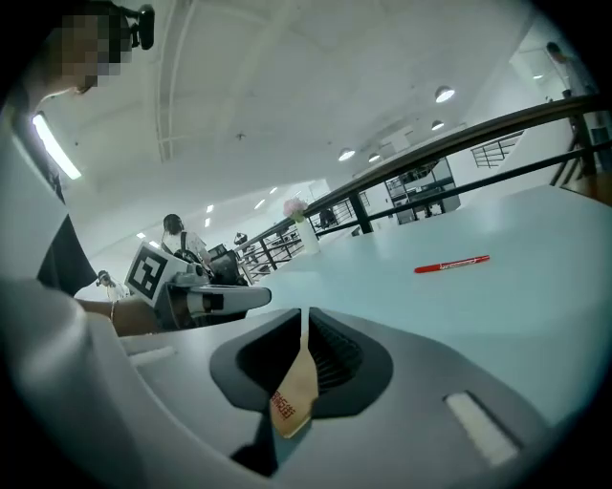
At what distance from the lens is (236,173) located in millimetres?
3279

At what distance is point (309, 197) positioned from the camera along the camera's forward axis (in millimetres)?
6028

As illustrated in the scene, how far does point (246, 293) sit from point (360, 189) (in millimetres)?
799

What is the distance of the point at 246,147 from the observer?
3.311m

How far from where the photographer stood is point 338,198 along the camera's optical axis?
0.872m

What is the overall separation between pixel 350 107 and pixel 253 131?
280.8cm

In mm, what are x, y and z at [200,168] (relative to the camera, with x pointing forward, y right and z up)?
(2722, -2444, 1618)

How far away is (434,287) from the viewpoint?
0.593ft

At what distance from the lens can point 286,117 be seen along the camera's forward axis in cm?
306.2

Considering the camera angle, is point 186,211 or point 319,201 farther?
point 186,211

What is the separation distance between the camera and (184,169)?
2497 millimetres

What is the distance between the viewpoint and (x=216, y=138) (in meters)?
2.743

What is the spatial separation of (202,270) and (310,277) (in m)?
0.332

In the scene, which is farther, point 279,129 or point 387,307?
point 279,129

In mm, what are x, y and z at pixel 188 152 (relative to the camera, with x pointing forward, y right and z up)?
(2496, -2699, 1987)

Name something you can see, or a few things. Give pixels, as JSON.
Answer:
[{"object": "pen", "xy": [451, 265]}]

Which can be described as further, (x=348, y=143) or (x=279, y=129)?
(x=348, y=143)

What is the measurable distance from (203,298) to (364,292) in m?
0.271
